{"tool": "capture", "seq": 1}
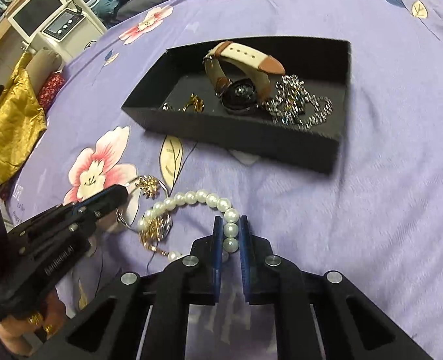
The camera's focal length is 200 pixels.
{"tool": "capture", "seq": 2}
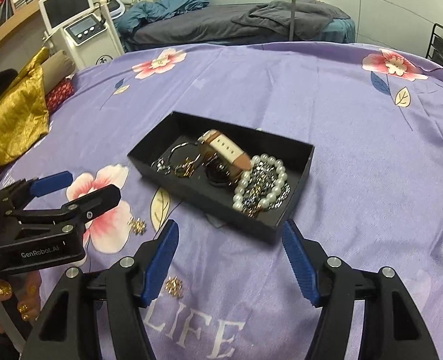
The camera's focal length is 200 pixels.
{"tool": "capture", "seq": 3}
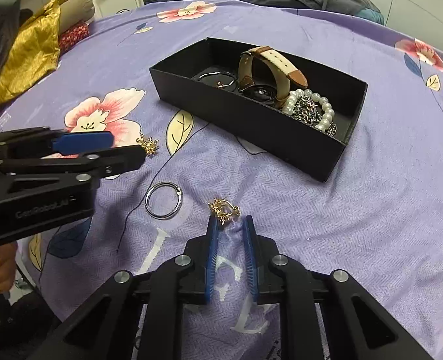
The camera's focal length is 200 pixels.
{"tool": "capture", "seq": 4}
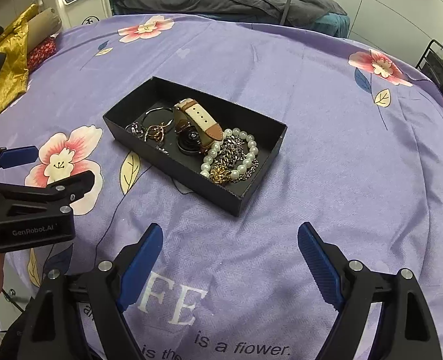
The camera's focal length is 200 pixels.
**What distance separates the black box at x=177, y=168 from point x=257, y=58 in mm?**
roughly 278mm

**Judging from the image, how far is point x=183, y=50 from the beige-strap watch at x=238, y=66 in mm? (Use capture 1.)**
Around 109mm.

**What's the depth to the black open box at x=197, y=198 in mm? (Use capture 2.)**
I'd estimate 188mm.

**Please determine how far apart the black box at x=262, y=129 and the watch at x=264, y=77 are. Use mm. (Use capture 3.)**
Around 103mm, point to point.

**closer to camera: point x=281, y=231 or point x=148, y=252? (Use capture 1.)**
It's point x=281, y=231.

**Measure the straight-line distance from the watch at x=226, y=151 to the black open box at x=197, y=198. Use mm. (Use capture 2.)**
It comes to 51mm.

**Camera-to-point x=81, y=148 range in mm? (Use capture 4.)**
229mm from the camera.

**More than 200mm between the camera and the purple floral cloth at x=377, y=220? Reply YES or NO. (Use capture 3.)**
NO

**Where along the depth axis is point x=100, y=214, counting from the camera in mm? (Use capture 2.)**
125mm or so.

